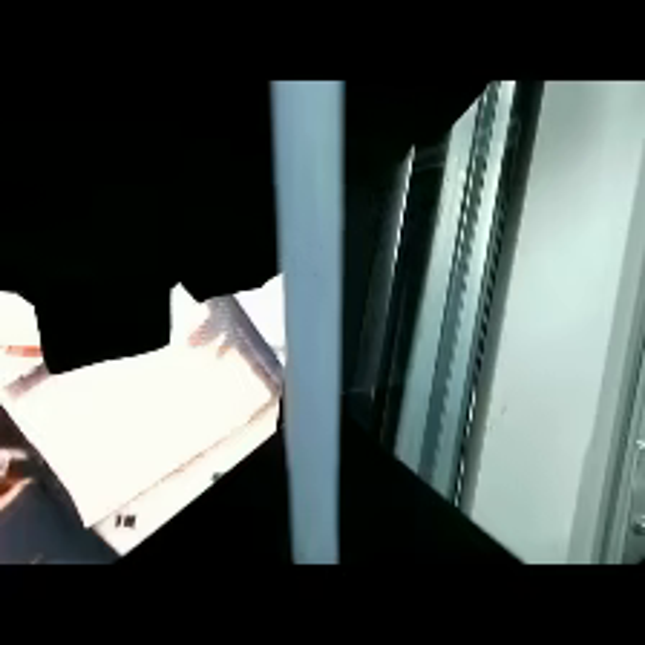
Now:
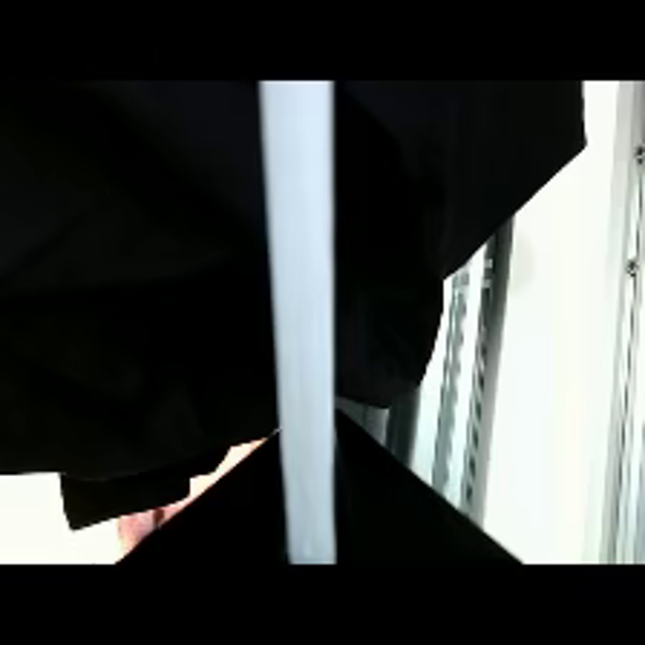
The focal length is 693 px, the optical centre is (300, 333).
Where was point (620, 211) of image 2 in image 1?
out of view
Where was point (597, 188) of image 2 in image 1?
out of view
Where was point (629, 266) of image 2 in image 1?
out of view
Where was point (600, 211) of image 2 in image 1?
out of view
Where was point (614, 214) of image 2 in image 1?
out of view
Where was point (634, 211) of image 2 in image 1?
out of view
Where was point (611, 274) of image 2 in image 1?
out of view
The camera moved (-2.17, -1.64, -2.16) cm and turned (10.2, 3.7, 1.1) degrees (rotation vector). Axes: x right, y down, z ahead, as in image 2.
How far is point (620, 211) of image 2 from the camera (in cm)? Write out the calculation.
Match in image 1: out of view, so can't triangulate
Depth by eye ≈ 41.3 cm
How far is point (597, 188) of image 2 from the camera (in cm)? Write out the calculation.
Match in image 1: out of view, so can't triangulate
Depth by eye ≈ 41.0 cm
